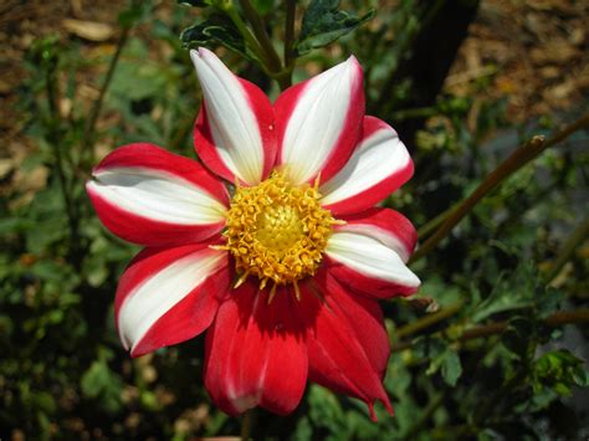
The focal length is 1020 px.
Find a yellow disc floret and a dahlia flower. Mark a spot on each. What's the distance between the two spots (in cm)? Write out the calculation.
Yellow disc floret: pixel (277, 231), depth ~ 25.8 cm
Dahlia flower: pixel (266, 240), depth ~ 25.6 cm
Gap in the image plane ~ 0.4 cm
Depth gap = 25.8 - 25.6 = 0.2 cm
Distance = sqrt(gap in the image plane**2 + depth gap**2) = sqrt(0.4**2 + 0.2**2) = 0.4 cm
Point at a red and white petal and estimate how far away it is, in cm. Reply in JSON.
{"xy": [347, 342], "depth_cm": 25.3}
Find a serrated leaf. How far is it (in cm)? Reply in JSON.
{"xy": [215, 35], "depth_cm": 24.7}
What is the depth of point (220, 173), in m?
0.256
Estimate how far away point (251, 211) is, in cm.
25.5
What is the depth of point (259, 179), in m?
0.263
